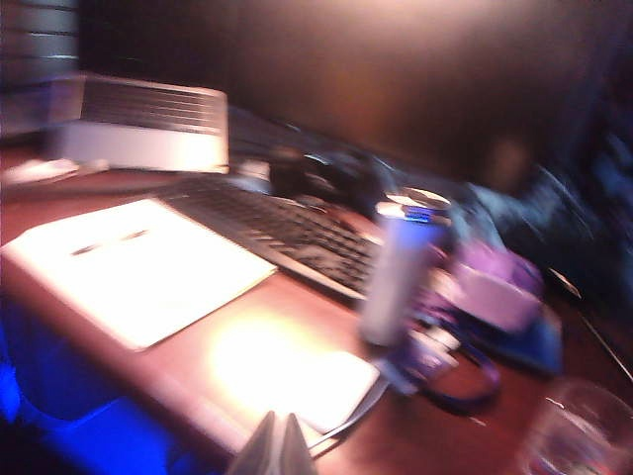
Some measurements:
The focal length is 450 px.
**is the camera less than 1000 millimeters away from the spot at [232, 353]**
yep

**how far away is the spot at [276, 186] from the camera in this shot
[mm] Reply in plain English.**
The spot at [276, 186] sits about 869 millimeters away.

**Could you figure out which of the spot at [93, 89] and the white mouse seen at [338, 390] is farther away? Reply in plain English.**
The spot at [93, 89] sits farther back.

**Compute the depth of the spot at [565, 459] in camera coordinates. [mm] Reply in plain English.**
Somewhere near 400 millimeters.

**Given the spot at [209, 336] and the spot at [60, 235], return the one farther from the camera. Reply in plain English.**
Farther: the spot at [60, 235]

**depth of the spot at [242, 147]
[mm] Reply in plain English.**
1034 millimeters or so.

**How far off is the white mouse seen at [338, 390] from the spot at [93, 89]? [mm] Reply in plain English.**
Close to 792 millimeters.

